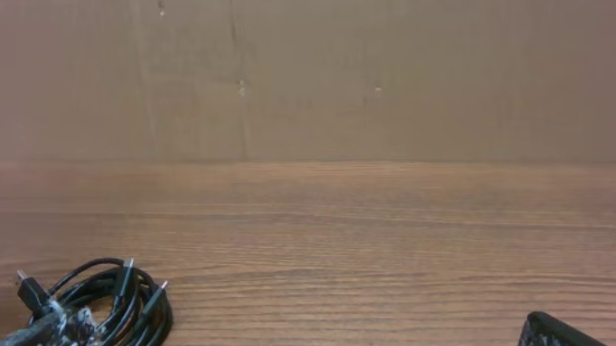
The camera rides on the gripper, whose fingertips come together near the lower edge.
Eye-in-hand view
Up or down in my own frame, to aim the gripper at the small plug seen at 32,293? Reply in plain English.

In the end effector's frame, pointing straight at the small plug seen at 32,293 requires the gripper to move down.

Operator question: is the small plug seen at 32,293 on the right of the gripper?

no

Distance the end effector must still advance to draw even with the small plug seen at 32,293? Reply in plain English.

Counting only the direction the gripper points, the small plug seen at 32,293 is ahead of the jaw tips by 18.9 cm.

